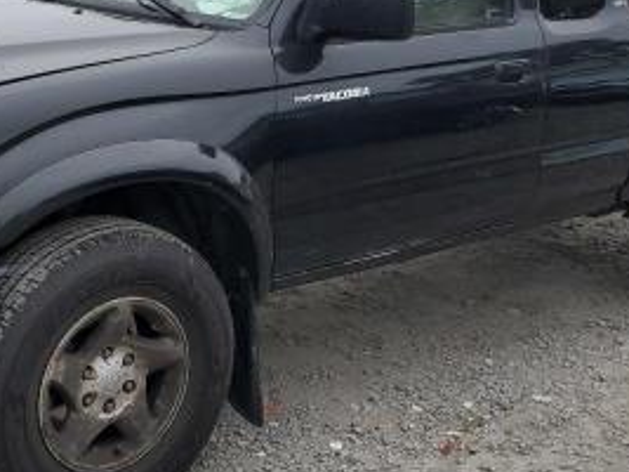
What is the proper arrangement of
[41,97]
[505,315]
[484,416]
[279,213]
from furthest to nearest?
1. [505,315]
2. [484,416]
3. [279,213]
4. [41,97]

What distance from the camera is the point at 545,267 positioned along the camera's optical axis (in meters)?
5.72

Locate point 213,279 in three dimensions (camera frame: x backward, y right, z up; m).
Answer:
(-3.23, -0.29, -0.12)

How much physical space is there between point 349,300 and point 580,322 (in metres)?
1.01

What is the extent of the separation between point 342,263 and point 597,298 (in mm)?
2031

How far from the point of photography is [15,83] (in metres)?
2.90

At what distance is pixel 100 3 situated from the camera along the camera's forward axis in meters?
3.66

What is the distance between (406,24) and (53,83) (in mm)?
1070

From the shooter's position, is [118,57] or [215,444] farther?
[215,444]

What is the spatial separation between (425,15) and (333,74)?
52cm

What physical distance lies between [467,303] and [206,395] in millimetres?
2138

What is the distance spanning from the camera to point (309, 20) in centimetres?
343

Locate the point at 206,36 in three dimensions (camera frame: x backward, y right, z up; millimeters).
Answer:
(-3341, -324, 596)

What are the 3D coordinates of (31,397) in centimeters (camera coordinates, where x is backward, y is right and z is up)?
(-289, -73, -41)

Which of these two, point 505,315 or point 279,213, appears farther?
point 505,315

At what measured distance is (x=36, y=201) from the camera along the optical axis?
2829 millimetres

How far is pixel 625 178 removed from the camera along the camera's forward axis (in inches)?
184

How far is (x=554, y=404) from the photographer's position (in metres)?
4.24

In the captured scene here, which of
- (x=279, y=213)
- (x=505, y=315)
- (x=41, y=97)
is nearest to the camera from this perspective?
(x=41, y=97)

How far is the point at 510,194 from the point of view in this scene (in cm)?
419

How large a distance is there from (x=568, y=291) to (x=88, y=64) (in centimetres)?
307

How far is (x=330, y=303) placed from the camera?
5.05 metres

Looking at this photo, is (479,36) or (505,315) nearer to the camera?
(479,36)
